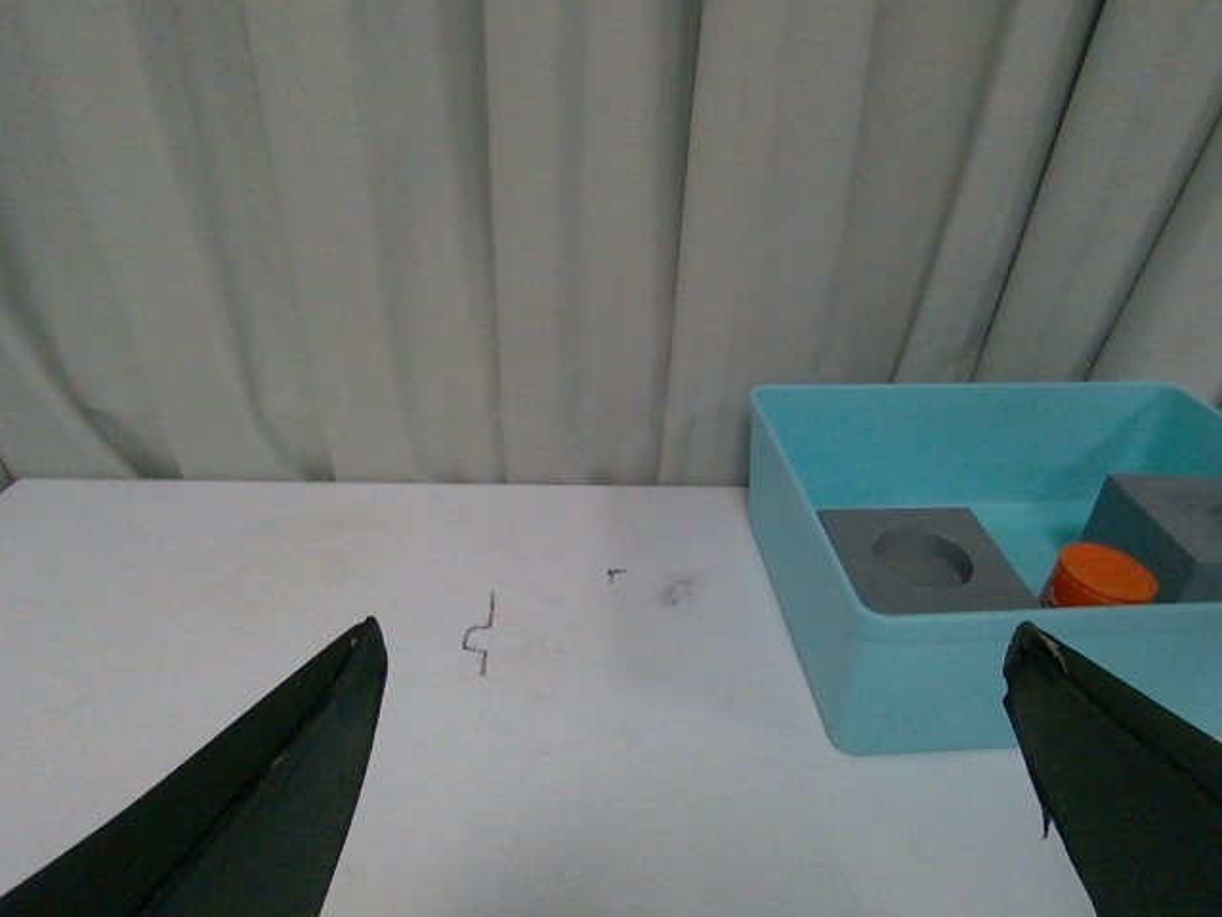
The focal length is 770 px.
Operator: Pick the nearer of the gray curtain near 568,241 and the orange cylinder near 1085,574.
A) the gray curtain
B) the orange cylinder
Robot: B
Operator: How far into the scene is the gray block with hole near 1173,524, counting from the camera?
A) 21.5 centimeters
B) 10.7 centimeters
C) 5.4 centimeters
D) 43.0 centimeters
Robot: D
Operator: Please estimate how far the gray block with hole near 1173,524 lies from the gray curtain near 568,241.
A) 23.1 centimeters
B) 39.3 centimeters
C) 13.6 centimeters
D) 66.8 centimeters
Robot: B
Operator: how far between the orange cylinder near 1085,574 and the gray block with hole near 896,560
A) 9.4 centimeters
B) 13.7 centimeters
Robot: A
